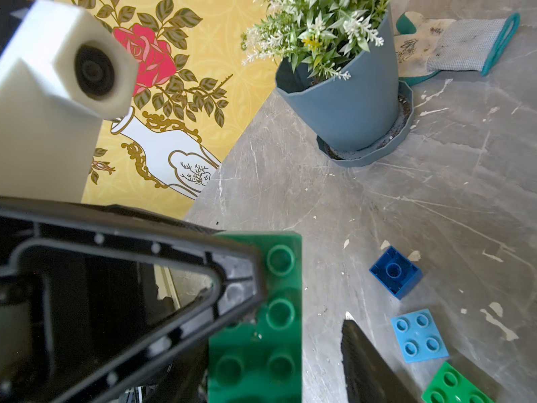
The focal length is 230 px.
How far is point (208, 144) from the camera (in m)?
0.57
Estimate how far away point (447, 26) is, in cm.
28.9
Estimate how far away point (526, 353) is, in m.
0.16
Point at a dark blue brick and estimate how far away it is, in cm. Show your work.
Position in the image: (393, 269)
Edge pixels: (383, 285), (408, 260)
Size in pixels = sqrt((408 - 383)^2 + (285 - 260)^2) = 35 px
True size ≈ 3.0 cm
Depth = focal length * true size / size in pixels = 230 * 3.0 / 35 = 19.7 cm
